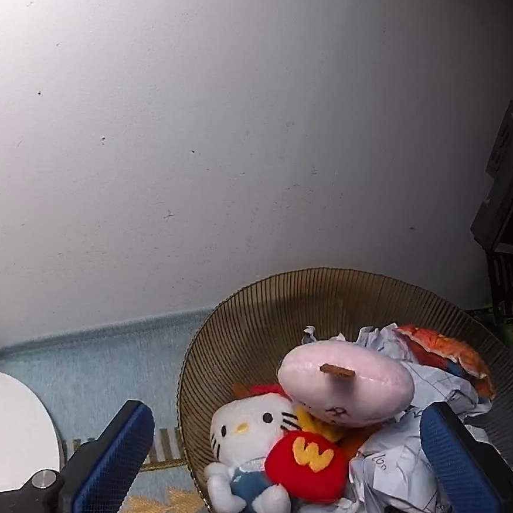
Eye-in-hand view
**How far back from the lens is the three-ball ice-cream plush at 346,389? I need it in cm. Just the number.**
13.5

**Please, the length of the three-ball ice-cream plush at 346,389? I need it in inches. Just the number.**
2.2

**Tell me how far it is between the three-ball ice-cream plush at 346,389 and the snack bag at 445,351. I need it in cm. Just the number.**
11.8

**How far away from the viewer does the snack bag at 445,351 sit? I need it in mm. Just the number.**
220

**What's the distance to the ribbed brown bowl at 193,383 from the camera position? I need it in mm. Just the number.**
197

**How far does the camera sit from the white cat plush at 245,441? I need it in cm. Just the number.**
16.2

